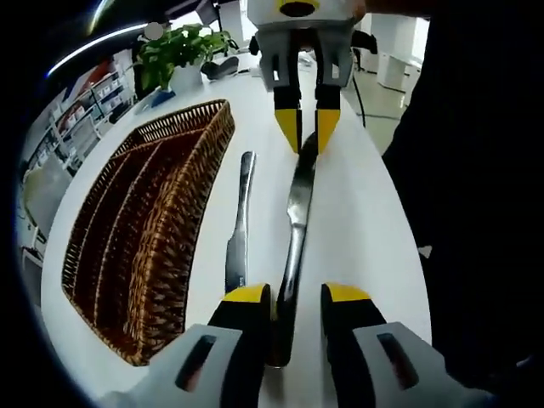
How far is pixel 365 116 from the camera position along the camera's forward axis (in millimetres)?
1620

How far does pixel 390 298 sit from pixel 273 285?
100 mm

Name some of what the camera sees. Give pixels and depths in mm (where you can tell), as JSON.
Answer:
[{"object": "wicker tray", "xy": [144, 229], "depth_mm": 162}, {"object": "potted plant", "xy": [182, 47]}]

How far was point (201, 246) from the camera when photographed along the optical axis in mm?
156

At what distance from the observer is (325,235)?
0.513 feet

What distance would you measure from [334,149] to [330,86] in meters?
0.102

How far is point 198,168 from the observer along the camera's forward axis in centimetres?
16.8

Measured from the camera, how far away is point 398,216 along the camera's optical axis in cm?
16.2

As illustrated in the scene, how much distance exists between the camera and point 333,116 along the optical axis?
14.7 centimetres

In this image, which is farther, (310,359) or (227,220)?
(227,220)

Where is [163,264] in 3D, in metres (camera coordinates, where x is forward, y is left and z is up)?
(0.108, 0.096, -0.043)

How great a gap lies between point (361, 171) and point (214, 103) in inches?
10.06

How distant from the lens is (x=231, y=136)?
256 mm

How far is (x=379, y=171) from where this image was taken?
0.199 m

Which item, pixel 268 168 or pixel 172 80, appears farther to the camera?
pixel 172 80

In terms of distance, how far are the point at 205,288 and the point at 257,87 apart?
0.483 metres

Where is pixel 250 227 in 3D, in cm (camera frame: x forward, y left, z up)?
(16.6, 3.6, -1.8)

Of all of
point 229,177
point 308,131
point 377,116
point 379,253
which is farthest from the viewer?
point 377,116
